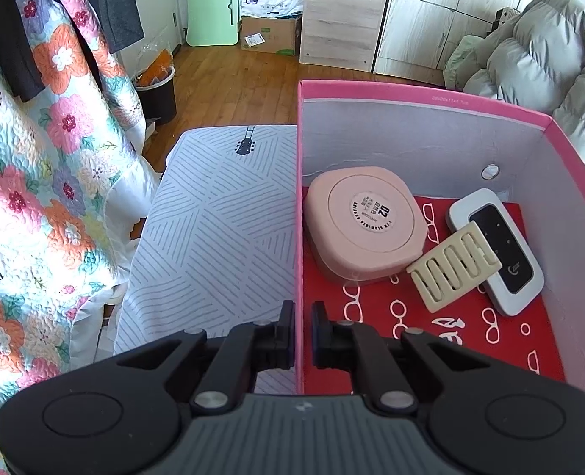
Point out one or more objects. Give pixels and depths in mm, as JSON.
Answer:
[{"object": "pink box", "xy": [425, 100], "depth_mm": 179}]

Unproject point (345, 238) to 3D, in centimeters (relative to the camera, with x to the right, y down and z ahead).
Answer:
(2.9, 0.1, 17.1)

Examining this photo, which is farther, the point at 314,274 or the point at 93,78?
the point at 93,78

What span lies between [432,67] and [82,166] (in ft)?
6.101

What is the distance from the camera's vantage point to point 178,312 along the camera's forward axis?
0.206 meters

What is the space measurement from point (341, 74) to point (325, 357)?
1.878 m

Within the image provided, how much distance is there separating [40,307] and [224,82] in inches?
57.56

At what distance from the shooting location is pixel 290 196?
264mm

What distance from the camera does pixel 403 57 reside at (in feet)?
5.124

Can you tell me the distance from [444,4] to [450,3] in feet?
0.139

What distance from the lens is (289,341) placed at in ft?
0.322

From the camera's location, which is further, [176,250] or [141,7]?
[141,7]

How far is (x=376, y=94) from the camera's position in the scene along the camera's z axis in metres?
0.178

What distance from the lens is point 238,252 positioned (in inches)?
9.16

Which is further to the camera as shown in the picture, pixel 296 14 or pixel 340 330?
pixel 296 14

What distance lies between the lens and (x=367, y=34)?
148.1 cm

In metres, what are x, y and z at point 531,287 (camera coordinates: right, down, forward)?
(0.182, 0.039, 0.188)

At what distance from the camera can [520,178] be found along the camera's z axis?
0.736 ft
